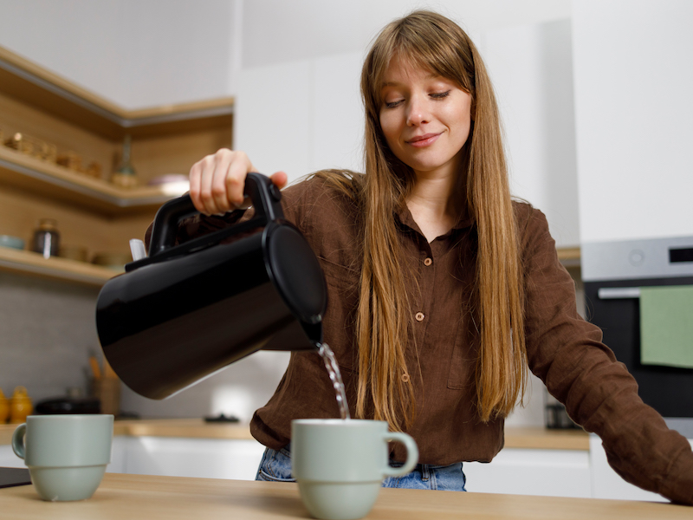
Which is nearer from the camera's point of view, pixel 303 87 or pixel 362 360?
pixel 362 360

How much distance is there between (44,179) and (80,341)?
2.56 feet

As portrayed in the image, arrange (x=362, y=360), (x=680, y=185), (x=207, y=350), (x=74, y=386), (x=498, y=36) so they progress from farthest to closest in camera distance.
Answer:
(x=74, y=386) → (x=498, y=36) → (x=680, y=185) → (x=362, y=360) → (x=207, y=350)

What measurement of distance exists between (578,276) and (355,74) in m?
1.11

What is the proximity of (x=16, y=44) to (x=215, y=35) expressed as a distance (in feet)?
2.79

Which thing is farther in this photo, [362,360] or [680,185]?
[680,185]

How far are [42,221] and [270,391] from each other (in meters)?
1.11

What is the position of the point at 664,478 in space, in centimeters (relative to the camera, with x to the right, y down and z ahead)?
(32, 22, 67)

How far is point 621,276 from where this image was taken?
1.91 meters

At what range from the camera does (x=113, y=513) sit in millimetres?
540

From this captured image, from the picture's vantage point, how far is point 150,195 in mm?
2660

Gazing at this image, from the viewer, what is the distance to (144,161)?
3.04 metres

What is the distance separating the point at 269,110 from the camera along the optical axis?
250cm

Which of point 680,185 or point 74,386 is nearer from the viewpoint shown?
point 680,185

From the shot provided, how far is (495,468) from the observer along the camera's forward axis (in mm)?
1823

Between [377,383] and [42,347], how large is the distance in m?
2.10

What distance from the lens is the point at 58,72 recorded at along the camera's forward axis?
270cm

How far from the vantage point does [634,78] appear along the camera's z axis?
1945 mm

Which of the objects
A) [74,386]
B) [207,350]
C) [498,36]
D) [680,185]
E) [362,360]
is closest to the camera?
[207,350]

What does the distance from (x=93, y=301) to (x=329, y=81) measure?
1.42 m

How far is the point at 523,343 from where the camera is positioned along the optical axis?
0.95m

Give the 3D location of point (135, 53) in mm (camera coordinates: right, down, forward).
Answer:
(-1005, -984, 3105)

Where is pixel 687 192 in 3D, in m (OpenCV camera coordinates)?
(0.96, -0.19, 1.86)
